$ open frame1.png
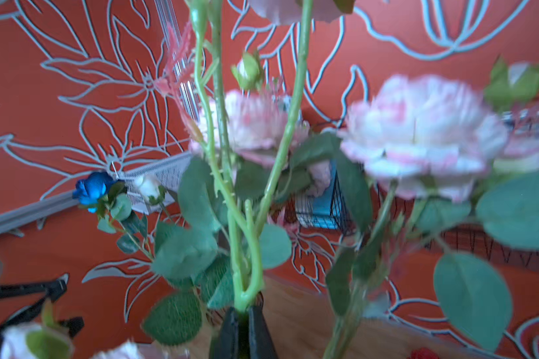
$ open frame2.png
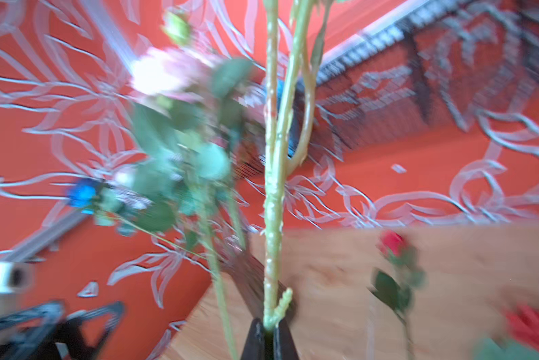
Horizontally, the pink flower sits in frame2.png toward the left.
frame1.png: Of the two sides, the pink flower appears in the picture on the right.
